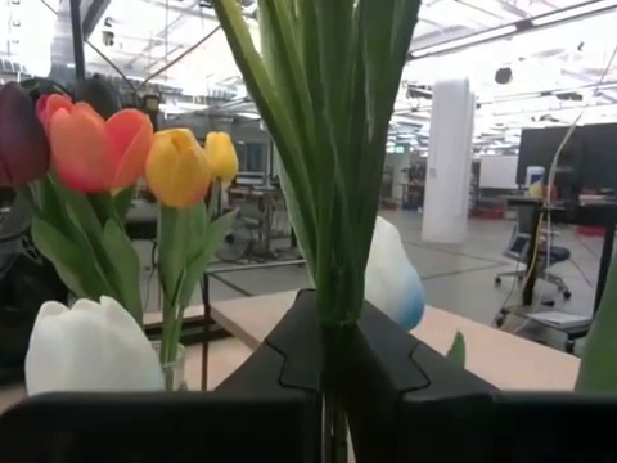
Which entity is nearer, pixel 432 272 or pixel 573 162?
pixel 573 162

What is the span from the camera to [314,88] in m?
0.082

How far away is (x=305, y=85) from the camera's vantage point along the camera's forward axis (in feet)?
0.271

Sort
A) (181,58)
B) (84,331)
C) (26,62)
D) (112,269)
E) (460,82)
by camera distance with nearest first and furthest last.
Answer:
(84,331) < (112,269) < (26,62) < (181,58) < (460,82)

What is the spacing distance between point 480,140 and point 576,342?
2916mm

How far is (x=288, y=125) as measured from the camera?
0.281 feet

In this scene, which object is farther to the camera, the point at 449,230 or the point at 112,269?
the point at 449,230

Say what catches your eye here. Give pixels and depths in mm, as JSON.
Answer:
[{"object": "stems", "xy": [328, 153], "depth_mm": 84}]

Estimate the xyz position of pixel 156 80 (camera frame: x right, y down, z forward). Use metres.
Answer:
(-1.659, -1.641, 4.443)

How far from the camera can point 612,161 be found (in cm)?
266.2

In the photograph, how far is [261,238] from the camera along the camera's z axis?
198.56 inches

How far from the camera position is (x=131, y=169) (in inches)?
7.74

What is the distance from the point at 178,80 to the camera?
4.474 meters

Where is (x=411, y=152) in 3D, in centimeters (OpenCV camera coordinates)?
(128.8, -98.9, 529.5)

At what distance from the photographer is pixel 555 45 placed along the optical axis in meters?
4.500

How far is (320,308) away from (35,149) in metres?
0.176

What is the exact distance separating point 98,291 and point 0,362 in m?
0.412

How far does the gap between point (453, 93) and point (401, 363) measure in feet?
17.618
